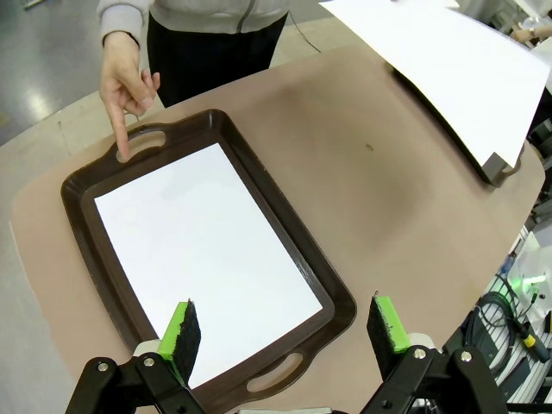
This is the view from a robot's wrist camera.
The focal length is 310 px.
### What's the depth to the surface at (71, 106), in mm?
1332 millimeters, roughly.

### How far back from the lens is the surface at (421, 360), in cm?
Somewhere near 8.7 centimeters.

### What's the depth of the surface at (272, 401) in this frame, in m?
That's 0.365 meters.

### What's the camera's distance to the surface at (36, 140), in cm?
Roughly 123.4 centimeters.

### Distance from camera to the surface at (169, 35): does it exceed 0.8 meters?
No

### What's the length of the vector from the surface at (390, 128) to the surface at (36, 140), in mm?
1597 millimeters

